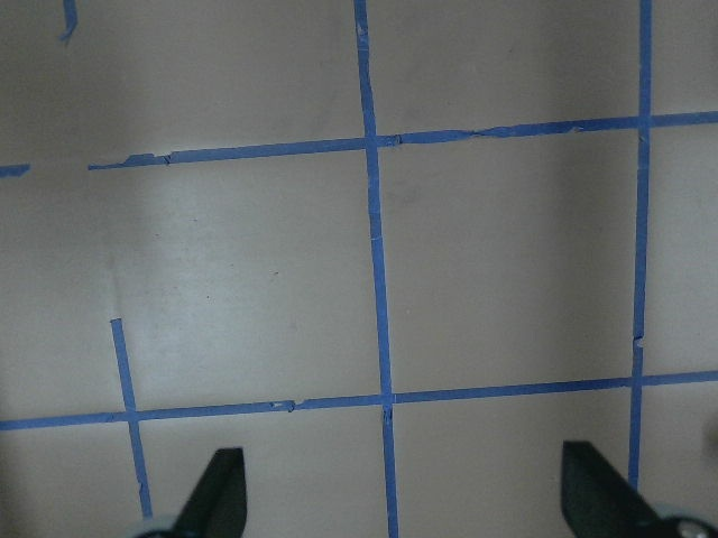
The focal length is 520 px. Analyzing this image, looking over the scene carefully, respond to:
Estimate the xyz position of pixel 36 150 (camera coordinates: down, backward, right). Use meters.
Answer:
(-0.104, -0.458, -0.286)

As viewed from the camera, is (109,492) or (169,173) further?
(109,492)

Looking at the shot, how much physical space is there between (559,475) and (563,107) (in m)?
0.352

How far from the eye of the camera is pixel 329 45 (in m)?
0.440

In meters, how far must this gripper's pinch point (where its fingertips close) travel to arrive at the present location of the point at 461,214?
0.334

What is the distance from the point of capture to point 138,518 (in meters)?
0.527

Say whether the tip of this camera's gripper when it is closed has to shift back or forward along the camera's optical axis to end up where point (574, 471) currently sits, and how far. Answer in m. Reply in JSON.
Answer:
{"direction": "back", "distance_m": 0.025}

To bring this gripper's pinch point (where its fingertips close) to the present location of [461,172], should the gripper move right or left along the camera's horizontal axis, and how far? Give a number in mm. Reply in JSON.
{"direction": "right", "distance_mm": 77}

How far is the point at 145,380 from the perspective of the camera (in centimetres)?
49.9

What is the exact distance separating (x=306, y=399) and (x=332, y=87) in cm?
28.7

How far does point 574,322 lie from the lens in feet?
1.593

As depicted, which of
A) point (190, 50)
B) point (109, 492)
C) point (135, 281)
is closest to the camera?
point (190, 50)

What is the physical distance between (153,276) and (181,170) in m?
0.100

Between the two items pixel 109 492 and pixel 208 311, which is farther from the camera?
pixel 109 492

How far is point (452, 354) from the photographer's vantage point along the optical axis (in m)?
0.492

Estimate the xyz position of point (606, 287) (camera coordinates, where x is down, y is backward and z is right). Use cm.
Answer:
(1.7, -47.9, 22.5)

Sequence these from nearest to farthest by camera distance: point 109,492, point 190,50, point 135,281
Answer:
point 190,50
point 135,281
point 109,492

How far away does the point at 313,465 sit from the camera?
515mm

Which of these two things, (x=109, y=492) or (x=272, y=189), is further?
(x=109, y=492)

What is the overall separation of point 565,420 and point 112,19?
546 mm

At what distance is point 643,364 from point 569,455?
16.32 inches

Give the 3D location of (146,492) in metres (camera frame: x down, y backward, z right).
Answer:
(0.224, -0.522, -0.215)

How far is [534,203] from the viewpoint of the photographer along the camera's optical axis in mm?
465

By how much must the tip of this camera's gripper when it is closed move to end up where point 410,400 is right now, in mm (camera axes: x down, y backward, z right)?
(69, -341, 35)

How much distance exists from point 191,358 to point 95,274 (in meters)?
0.116

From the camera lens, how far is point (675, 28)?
0.435 m

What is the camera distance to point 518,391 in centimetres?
49.9
